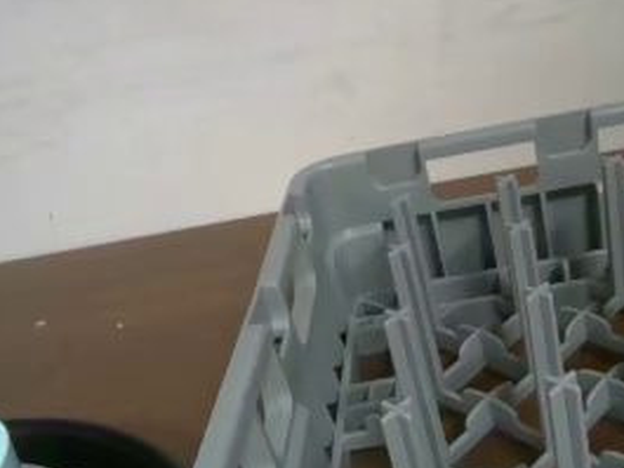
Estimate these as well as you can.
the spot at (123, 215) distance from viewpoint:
677 millimeters.
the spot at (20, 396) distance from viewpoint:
500 millimeters.
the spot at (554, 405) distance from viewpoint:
231 millimeters.
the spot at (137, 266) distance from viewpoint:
630 millimeters.
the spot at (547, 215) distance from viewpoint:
426 millimeters.
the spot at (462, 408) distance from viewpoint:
355 millimeters.
